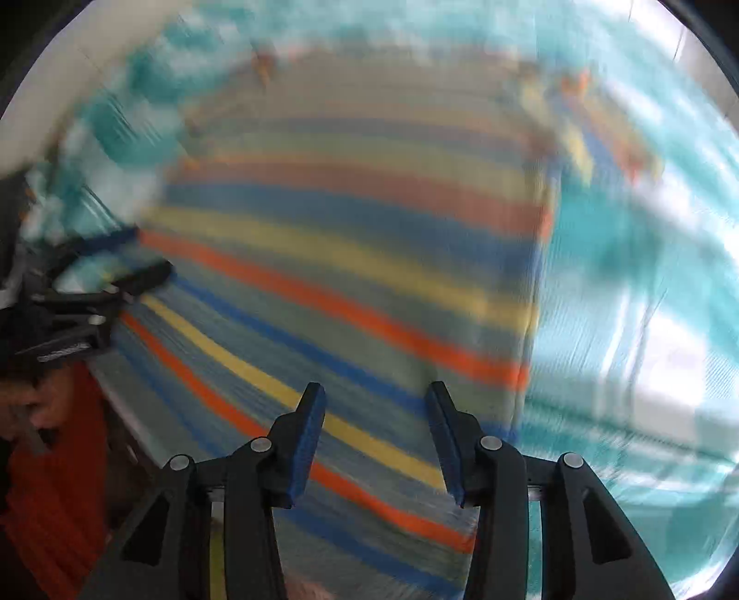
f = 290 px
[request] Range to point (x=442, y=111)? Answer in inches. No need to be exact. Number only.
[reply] 7
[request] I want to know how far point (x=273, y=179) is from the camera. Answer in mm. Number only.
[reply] 182
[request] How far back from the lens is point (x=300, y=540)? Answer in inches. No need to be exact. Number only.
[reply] 4
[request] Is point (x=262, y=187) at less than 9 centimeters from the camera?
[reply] no
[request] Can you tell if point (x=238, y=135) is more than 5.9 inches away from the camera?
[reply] yes
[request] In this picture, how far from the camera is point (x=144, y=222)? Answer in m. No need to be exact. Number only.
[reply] 0.21
